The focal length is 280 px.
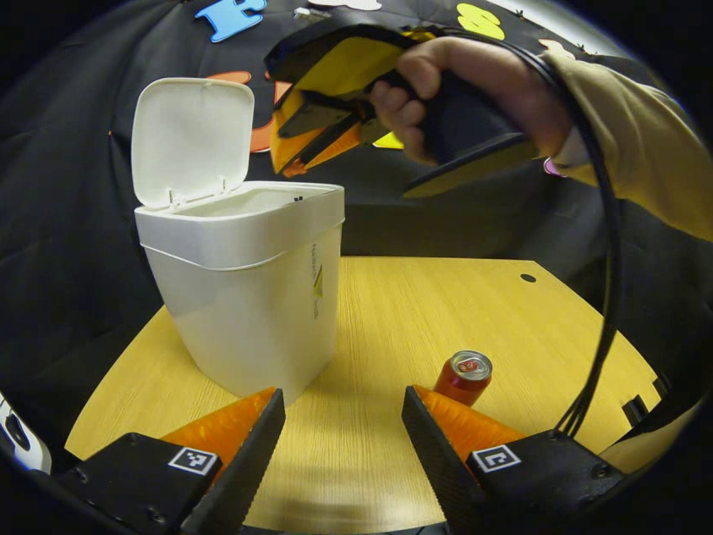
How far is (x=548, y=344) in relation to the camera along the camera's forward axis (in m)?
0.43

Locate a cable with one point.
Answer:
[612,261]

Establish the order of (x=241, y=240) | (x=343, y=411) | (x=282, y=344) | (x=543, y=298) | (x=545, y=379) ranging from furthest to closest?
(x=543, y=298)
(x=545, y=379)
(x=343, y=411)
(x=282, y=344)
(x=241, y=240)

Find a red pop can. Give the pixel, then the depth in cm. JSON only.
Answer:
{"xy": [464, 377], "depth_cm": 23.9}

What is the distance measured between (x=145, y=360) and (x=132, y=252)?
46.5 cm

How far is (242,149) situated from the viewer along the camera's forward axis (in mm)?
334

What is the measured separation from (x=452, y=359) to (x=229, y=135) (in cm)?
42.8

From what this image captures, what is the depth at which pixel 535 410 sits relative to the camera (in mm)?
274

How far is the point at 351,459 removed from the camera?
231mm

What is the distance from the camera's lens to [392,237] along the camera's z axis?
27.86 inches

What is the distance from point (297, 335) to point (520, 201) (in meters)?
0.74

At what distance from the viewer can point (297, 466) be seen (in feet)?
0.71

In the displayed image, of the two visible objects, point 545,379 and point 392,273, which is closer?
point 545,379

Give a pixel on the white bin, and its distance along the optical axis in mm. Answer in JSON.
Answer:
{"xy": [248, 294], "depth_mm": 196}

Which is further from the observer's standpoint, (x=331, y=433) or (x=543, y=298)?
(x=543, y=298)

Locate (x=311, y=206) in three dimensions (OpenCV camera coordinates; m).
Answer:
(-0.040, -0.063, 0.235)

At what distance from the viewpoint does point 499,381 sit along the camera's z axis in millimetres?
338

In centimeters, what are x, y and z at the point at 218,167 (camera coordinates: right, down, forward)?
(-18.5, -15.8, 31.1)

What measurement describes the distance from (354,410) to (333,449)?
0.226ft

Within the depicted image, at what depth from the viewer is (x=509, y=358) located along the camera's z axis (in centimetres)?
38.9

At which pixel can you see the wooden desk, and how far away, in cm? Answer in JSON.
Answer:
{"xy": [400, 311], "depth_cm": 52.0}
